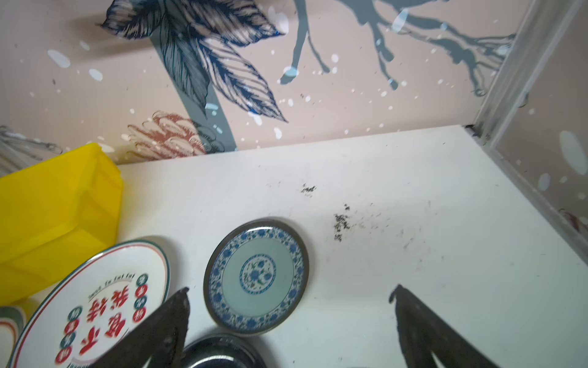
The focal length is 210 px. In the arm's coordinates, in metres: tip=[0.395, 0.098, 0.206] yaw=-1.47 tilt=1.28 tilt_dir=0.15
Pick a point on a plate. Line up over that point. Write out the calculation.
Plate: at (256, 276)
Where the gripper would land: (322, 366)
Error right in the picture: about -0.086 m
Error up in the picture: about 0.094 m
Picture right, in the arm's axes = (cos(yaw), sin(yaw)) = (cos(-1.47), sin(-1.47)) = (0.101, -0.995)
Picture up, in the arm's axes = (-sin(yaw), cos(yaw)) = (0.995, 0.101)
Move = error right * picture right + error up * picture up = -0.086 * (0.101, -0.995) + 0.094 * (0.995, 0.101) = (0.085, 0.095) m
Goal = tip + move = (0.395, 0.098) + (0.085, 0.095) = (0.480, 0.193) m
Distance to move = sqrt(0.085^2 + 0.095^2) = 0.127 m
Already lined up (within 0.02 m)? 0.127 >= 0.02, so no
